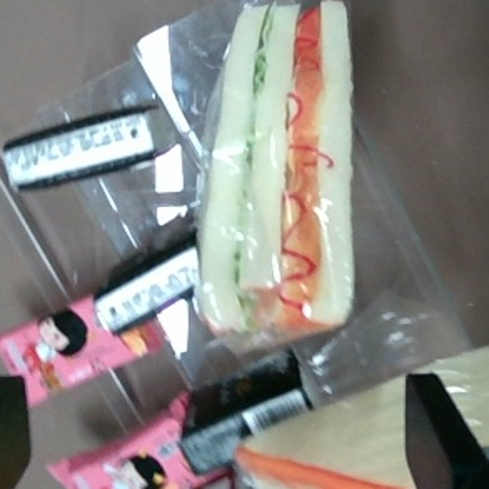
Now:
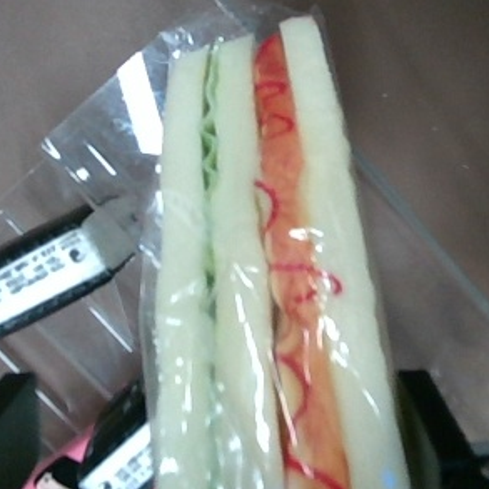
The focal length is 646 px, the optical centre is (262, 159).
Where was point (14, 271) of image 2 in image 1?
[87, 134]
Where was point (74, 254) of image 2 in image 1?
[133, 132]
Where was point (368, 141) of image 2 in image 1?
[362, 122]
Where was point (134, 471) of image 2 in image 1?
[135, 303]
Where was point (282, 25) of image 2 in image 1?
[322, 3]
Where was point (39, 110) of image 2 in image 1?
[109, 35]
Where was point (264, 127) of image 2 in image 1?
[298, 65]
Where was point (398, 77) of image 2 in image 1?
[397, 78]
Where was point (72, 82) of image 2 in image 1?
[141, 20]
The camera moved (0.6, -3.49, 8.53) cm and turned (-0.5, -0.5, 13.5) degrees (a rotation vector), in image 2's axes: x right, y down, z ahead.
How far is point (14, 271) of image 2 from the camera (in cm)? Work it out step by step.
In image 1: (87, 134)
Lens distortion: small
Corrected for the turn = (87, 134) rotated by (0.5, 0.5, -13.5) degrees = (91, 169)
Shift in y = 169 - 271 = -102 px
Pixels from centre = 169 - 159 = 10 px
Depth = (focal length * move down - pixels from centre * move ahead) / shift = (646 * (-3.49) - 10 * 8.53) / (-102) = (-2254.54 - 85.3) / (-102) = -2339.84 / (-102) = 22.9 cm
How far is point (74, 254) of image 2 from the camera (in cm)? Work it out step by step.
In image 1: (133, 132)
Lens distortion: small
Corrected for the turn = (133, 132) rotated by (0.5, 0.5, -13.5) degrees = (135, 157)
Shift in y = 157 - 254 = -97 px
Pixels from centre = 157 - 159 = -2 px
Depth = (focal length * move down - pixels from centre * move ahead) / shift = (646 * (-3.49) - (-2) * 8.53) / (-97) = (-2254.54 - (-17.06)) / (-97) = -2237.48 / (-97) = 23.1 cm
